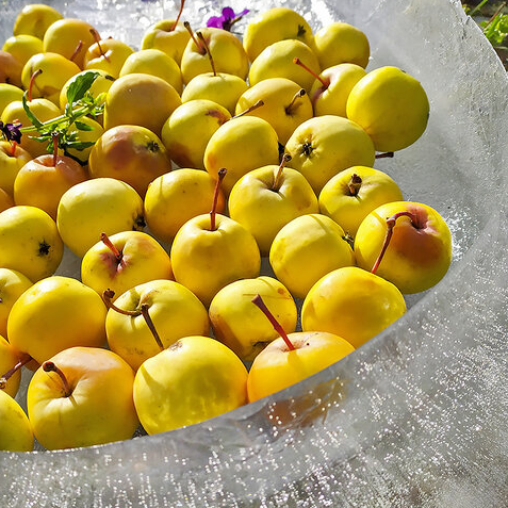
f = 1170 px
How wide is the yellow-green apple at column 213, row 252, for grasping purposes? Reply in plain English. Roughly 38 mm.
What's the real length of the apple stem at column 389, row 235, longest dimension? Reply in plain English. 28 mm.
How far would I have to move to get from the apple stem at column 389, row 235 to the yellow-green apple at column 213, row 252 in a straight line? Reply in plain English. approx 74 mm
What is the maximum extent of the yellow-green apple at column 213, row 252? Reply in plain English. Roughly 55 mm at its longest.
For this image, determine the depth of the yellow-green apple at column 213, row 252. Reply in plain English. I'd estimate 493 mm.
